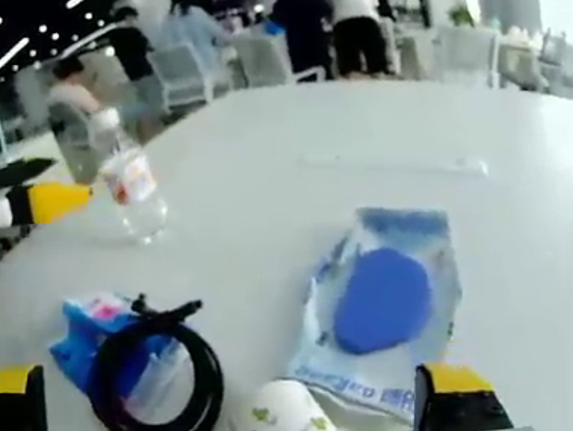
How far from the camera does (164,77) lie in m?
2.27

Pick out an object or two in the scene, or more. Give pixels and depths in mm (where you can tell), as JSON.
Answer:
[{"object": "blue pouch", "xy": [383, 307], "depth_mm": 241}, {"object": "blue packet", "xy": [88, 334], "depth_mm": 238}, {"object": "black cable coil", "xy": [154, 386]}]

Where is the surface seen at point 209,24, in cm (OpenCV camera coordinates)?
(-63.9, -180.0, 256.5)

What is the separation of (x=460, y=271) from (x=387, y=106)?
20.69 inches

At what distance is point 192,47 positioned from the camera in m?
2.11

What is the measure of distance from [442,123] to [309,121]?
0.28 meters

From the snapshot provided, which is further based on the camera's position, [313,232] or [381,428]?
[313,232]

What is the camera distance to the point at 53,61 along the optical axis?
3.35 m

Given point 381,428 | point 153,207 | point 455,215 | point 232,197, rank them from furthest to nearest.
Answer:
point 232,197
point 153,207
point 455,215
point 381,428

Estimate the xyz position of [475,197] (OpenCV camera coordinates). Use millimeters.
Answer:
(245, -25, 361)

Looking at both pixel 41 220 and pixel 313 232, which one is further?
pixel 313 232

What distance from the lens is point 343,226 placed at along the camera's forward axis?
356 millimetres

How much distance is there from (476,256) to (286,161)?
1.081ft

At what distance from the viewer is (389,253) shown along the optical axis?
0.29m

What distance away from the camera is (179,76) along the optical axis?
7.380 feet

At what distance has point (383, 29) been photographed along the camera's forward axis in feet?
7.30

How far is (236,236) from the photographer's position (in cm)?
36.9

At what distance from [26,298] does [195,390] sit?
0.32 m
